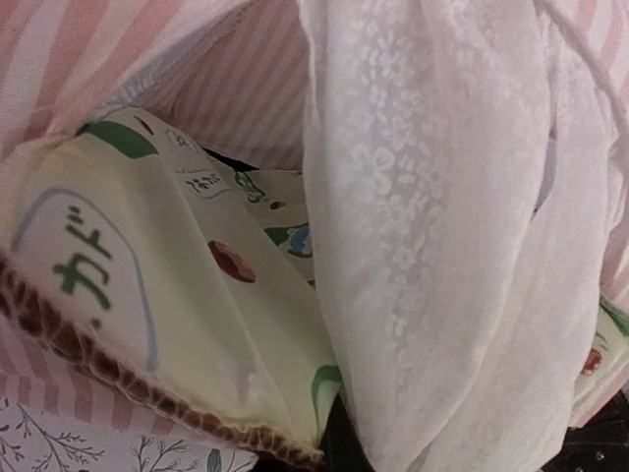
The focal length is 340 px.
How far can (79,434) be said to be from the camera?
0.183 meters
